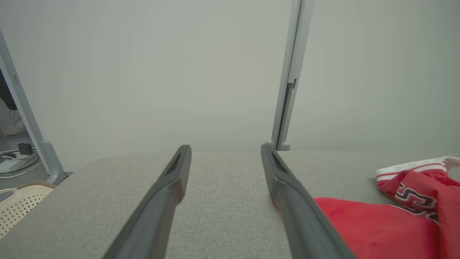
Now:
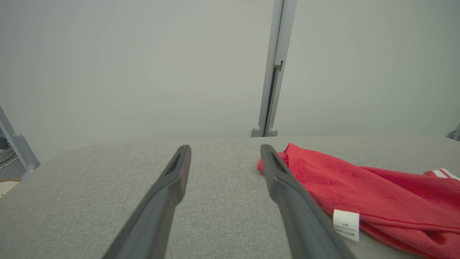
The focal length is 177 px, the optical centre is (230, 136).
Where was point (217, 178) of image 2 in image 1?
[240, 188]
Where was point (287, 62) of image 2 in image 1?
[300, 80]
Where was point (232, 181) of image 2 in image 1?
[254, 192]
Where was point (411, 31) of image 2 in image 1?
[420, 51]
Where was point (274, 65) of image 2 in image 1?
[288, 83]
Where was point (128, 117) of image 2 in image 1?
[149, 128]
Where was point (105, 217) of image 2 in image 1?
hidden
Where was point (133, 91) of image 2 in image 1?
[155, 105]
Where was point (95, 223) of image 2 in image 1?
hidden
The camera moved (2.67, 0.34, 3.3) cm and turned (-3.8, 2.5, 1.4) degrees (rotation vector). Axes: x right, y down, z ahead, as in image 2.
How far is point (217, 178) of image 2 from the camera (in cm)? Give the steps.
Same point in image 1: (240, 188)
Lens distortion: small
With the camera's turn undone = (240, 188) rotated by (3.8, -2.5, -1.4) degrees = (233, 175)
Disparity in x = 233 - 217 = 16 px
Pixels from centre = 233 - 230 = 3 px
Depth = (focal length * move right - pixels from centre * move ahead) / disparity = (177 * 2.67 - 3 * 3.3) / 16 = (472.59 - 9.9) / 16 = 462.69 / 16 = 28.9 cm
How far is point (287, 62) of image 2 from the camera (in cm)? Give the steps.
Same point in image 1: (300, 80)
Lens distortion: small
With the camera's turn undone = (300, 80) rotated by (3.8, -2.5, -1.4) degrees = (291, 66)
Disparity in x = 291 - 287 = 4 px, too small to triangulate
Estimated depth ~ 62.6 cm
